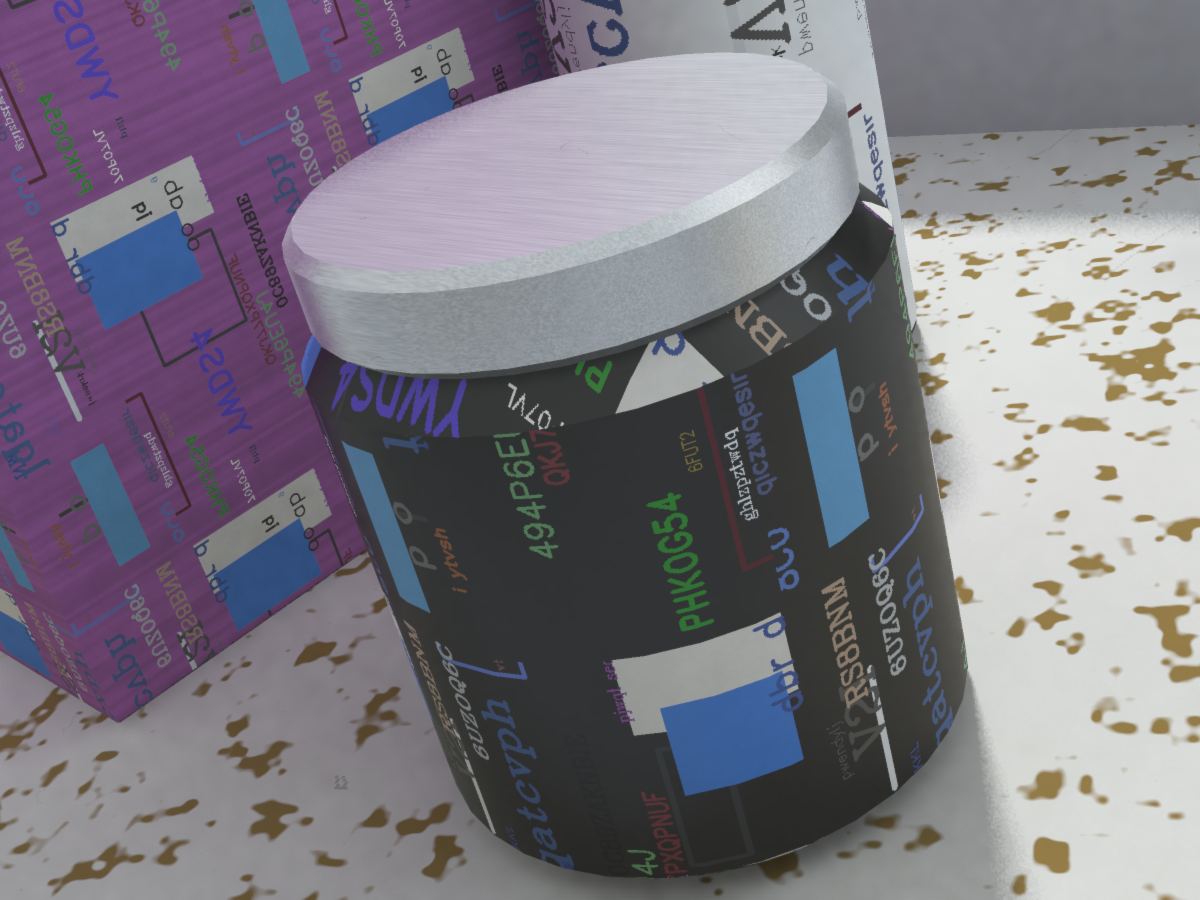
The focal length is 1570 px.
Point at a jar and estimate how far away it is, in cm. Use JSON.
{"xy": [641, 458], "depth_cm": 19.0}
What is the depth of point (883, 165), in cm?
33.5
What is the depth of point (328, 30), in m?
0.31
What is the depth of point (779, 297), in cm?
19.4
